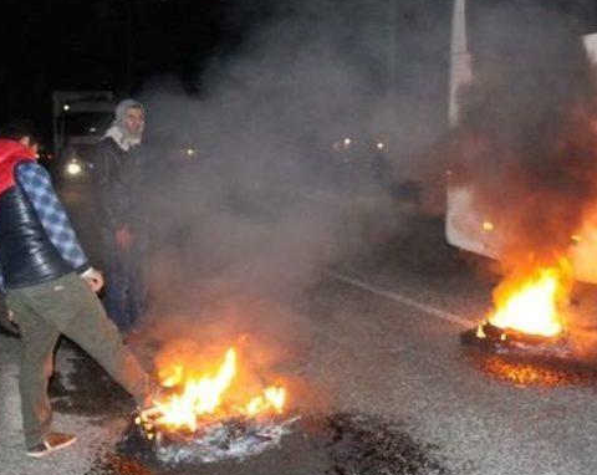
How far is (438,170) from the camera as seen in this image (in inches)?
350

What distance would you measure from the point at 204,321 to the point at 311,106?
485cm

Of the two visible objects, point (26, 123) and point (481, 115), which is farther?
point (481, 115)

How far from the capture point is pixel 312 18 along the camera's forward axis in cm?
1049

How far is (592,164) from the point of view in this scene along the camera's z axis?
6815 mm

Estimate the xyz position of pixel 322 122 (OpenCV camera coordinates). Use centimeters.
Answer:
(36, -171, 1202)

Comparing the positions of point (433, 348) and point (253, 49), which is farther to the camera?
point (253, 49)

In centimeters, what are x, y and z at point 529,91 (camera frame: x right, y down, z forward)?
(209, -132, 733)

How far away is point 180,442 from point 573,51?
4874mm

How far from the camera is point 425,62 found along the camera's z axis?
44.8ft

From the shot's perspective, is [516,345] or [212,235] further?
[212,235]

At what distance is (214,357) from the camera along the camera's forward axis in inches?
230

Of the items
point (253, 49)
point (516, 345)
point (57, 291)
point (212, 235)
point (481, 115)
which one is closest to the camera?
point (57, 291)

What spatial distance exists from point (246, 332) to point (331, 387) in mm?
1636

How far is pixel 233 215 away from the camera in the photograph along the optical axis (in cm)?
1481

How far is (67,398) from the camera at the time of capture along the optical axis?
5.17m

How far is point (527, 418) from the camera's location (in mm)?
4611

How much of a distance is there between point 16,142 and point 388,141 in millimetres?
10143

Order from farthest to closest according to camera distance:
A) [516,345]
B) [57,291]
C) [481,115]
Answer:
[481,115]
[516,345]
[57,291]

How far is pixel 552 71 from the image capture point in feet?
23.5

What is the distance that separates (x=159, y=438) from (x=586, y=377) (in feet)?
9.36

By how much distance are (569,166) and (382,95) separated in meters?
5.70

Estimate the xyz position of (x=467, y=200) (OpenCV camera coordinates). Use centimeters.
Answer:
(176, -38, 848)
